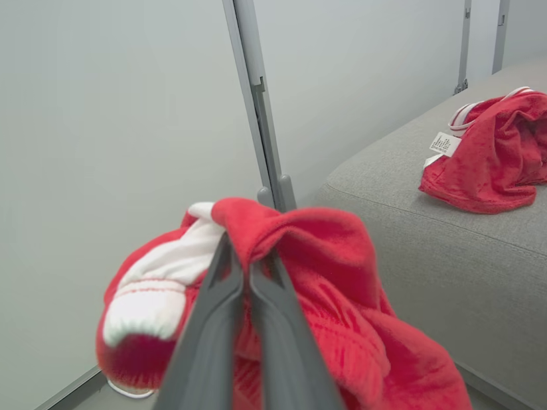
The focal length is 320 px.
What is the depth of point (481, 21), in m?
1.222
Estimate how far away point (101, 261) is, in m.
0.628
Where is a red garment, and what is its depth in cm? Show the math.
Location: (506, 159)
Edges: (473, 212), (530, 89)
Apparent span = sqrt((530 - 473)^2 + (212 - 89)^2) = 136 px
Actual span: about 15.3 cm
Depth = focal length * actual span / apparent span = 320 * 15.3 / 136 = 36.0 cm
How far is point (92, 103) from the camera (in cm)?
54.3
